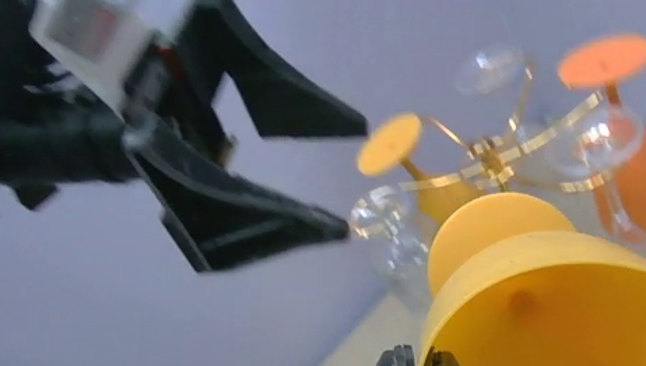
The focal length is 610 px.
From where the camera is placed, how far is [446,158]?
0.95 m

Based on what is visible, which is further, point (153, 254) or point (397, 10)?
point (397, 10)

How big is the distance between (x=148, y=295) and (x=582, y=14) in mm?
691

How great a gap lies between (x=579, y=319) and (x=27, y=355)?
0.74 metres

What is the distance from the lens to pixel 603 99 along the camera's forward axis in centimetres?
46.5

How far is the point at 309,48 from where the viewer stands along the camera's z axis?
0.83 meters

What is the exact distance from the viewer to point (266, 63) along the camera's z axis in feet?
1.24

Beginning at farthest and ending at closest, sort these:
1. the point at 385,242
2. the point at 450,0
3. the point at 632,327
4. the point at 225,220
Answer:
the point at 450,0, the point at 385,242, the point at 225,220, the point at 632,327

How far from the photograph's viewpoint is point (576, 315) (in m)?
0.16

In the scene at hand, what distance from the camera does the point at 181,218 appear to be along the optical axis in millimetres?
328

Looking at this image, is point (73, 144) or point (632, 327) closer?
point (632, 327)

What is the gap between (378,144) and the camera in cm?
60.6

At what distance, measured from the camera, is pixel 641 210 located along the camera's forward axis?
498 mm

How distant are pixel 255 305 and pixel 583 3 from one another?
61.9cm

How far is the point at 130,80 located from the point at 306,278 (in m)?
0.62

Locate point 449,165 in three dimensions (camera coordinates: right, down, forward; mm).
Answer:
(204, -28, 959)

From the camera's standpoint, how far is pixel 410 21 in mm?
885

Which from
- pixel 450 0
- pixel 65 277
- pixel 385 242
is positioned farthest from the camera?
pixel 450 0

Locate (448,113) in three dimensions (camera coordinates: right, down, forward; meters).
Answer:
(0.199, -0.109, 0.953)

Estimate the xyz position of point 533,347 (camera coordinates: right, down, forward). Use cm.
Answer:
(6.1, 4.8, 16.7)

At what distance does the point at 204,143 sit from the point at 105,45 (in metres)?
0.09

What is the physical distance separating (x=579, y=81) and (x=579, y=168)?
0.354ft
